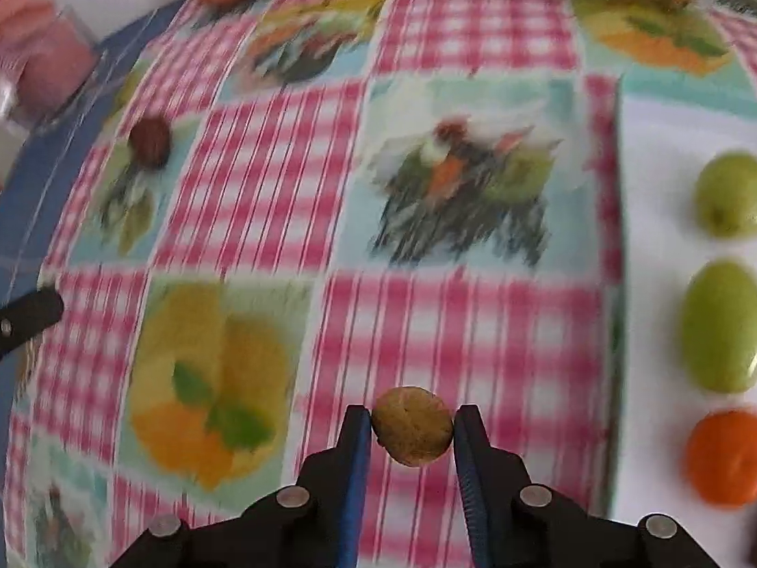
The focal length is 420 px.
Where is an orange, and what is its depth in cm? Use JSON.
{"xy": [732, 458], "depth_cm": 10.0}
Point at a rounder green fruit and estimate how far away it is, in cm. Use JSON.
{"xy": [735, 194], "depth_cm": 12.0}
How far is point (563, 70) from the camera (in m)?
0.19
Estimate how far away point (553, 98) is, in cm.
18.6
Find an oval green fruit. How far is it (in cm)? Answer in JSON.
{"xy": [727, 326], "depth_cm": 10.8}
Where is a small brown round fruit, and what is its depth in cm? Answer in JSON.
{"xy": [413, 426], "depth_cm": 11.1}
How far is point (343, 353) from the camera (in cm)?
17.4
